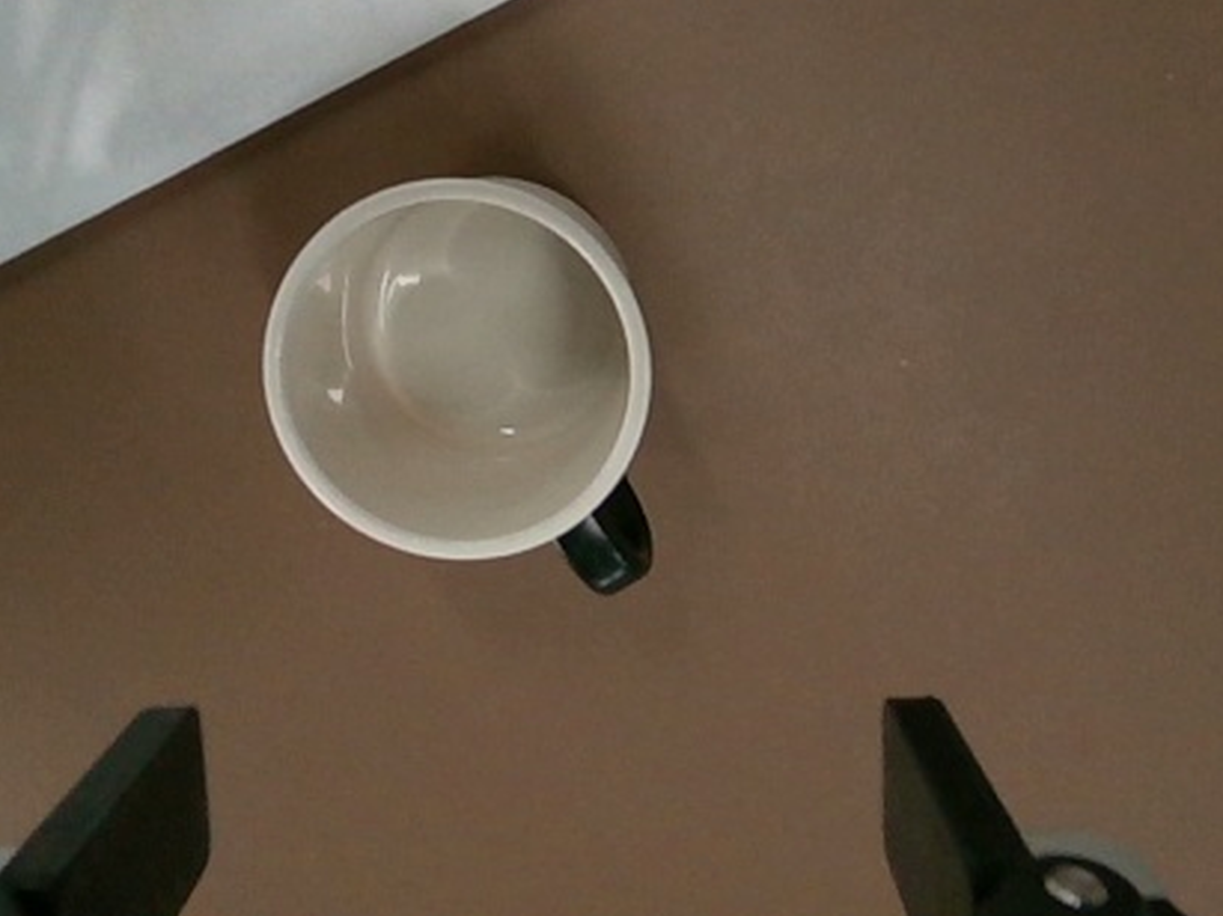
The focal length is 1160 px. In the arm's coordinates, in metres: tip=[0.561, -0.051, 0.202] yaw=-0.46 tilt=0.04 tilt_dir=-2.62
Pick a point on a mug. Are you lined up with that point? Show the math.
Mug: at (453, 331)
Going straight down, the gripper lands at: (588, 454)
Error right in the picture ≈ -0.046 m
Error up in the picture ≈ 0.020 m
Picture right, in the arm's axes = (cos(yaw), sin(yaw)) = (cos(-0.46), sin(-0.46)) = (0.896, -0.444)
Picture up, in the arm's axes = (-sin(yaw), cos(yaw)) = (0.444, 0.896)
Move = error right · picture right + error up · picture up = -0.046 · (0.896, -0.444) + 0.020 · (0.444, 0.896) = (-0.032, 0.038) m
Goal = tip + move = (0.561, -0.051) + (-0.032, 0.038) = (0.529, -0.013) m
Length of the move = √((-0.032)² + 0.038²) = 0.050 m
Lined up (within 0.02 m)? 0.050 ≥ 0.02, so no
